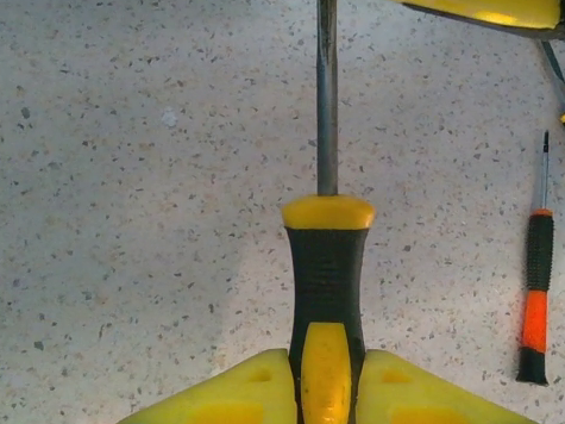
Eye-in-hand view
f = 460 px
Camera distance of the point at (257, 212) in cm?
Somewhere near 23.1 cm.
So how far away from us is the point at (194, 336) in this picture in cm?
Roughly 21.5 cm from the viewpoint.
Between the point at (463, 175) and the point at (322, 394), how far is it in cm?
Somewhere around 20.6 cm.
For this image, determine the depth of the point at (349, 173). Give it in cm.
Its depth is about 24.3 cm.
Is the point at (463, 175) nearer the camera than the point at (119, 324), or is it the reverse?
Should be the point at (119, 324).
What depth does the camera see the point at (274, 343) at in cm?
Estimated at 22.0 cm.
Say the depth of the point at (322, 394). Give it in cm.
Maybe 7.8 cm.
